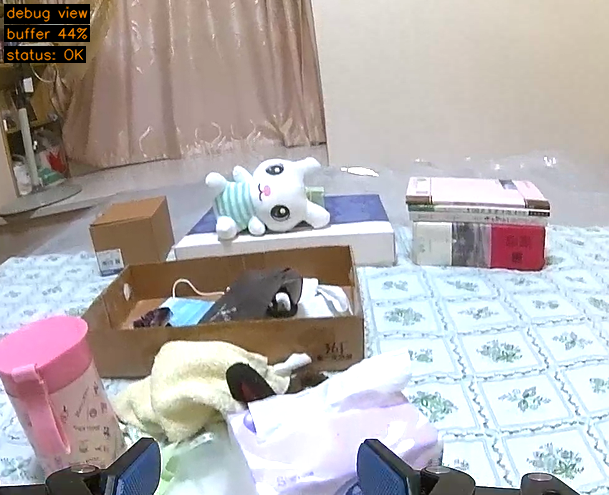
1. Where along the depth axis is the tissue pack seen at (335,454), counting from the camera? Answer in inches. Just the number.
10.9
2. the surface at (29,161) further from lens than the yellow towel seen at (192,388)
yep
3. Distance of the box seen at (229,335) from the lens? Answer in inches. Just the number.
18.3
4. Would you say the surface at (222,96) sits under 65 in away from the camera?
nope
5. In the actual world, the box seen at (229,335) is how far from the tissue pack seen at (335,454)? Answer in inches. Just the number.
8.5
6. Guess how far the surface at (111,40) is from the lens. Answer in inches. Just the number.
83.9
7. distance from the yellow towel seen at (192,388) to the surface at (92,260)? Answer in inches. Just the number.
24.5
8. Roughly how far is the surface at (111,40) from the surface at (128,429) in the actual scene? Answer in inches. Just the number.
90.7
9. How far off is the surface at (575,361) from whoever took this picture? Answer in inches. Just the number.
17.6
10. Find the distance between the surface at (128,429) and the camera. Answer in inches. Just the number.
15.9
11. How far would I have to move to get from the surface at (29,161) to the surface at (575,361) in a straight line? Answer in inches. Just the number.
79.2
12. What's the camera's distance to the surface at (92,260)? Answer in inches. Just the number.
35.1
